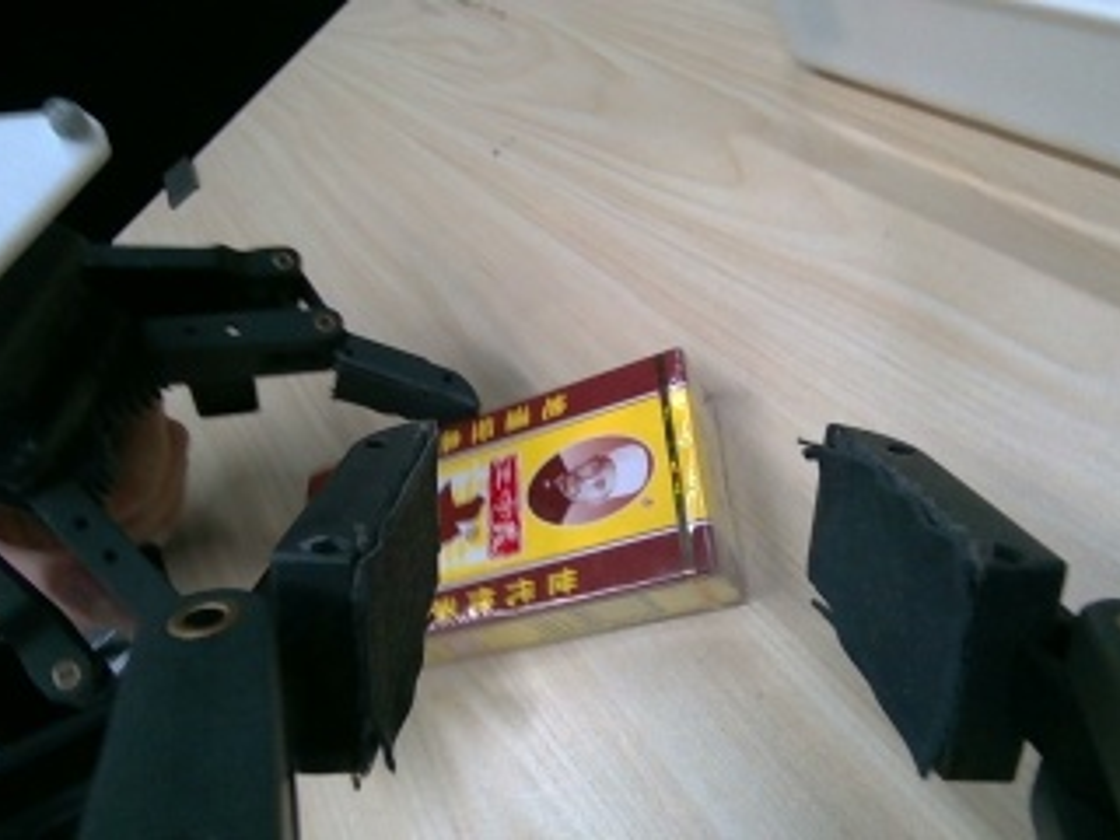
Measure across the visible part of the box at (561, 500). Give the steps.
Physical span ≈ 6.0 cm
Opposite edges: (540, 398), (588, 632)
Span in the image = √((588 - 540)² + (632 - 398)²) = 239 px
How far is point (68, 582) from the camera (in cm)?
17.4
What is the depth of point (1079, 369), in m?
0.162
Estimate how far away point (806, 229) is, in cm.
21.5
